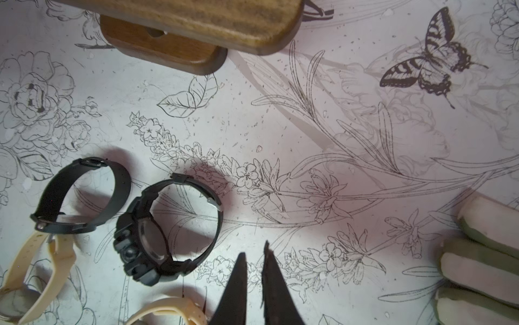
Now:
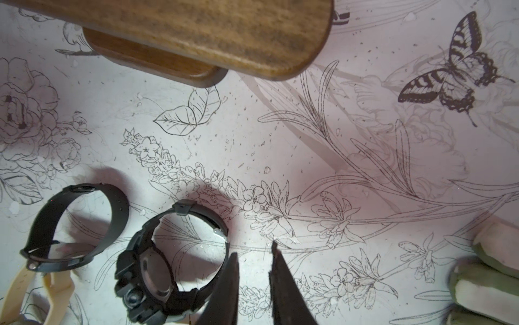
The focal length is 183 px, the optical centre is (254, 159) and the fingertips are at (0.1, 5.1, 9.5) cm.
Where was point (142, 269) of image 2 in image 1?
[139, 231]
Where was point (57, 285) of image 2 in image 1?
[60, 253]
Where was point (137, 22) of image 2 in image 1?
[146, 3]
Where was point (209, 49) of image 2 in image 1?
[203, 23]
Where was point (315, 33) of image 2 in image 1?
[290, 6]
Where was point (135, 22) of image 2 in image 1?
[144, 3]
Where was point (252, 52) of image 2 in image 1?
[239, 24]
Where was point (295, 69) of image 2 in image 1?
[275, 39]
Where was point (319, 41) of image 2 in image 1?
[294, 14]
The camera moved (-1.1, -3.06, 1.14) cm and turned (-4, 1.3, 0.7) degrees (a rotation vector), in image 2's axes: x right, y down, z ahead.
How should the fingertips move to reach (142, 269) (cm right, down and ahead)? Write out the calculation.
In image 1: (139, 231)
Lens distortion: small
Corrected for the turn = (139, 231) rotated by (4, -1.3, -0.7) degrees = (137, 219)
Disparity in y = 219 - 269 = -50 px
Pixels from centre = 219 - 159 = 60 px
Depth = (focal length · move down - pixels from centre · move ahead) / disparity = (183 · (-3.06) - 60 · 1.14) / (-50) = (-559.98 - 68.4) / (-50) = -628.38 / (-50) = 12.6 cm
Right of the camera ≈ -7.8 cm
Down from the camera ≈ 7.1 cm
Offset = (right, down, depth) - fingertips = (-7.8, 7.1, 12.6) - (0.1, 5.1, 9.5) = (-7.9, 2.0, 3.1) cm
Between the fingers? no
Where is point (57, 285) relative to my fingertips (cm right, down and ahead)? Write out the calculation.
In image 1: (60, 253)
Lens distortion: small
Corrected for the turn = (60, 253) rotated by (4, -1.3, -0.7) degrees = (59, 242)
Disparity in y = 242 - 285 = -43 px
Pixels from centre = 242 - 159 = 83 px
Depth = (focal length · move down - pixels from centre · move ahead) / disparity = (183 · (-3.06) - 83 · 1.14) / (-43) = (-559.98 - 94.62) / (-43) = -654.6 / (-43) = 15.2 cm
Right of the camera ≈ -16.5 cm
Down from the camera ≈ 9.8 cm
Offset = (right, down, depth) - fingertips = (-16.5, 9.8, 15.2) - (0.1, 5.1, 9.5) = (-16.6, 4.7, 5.7) cm
Between the fingers? no
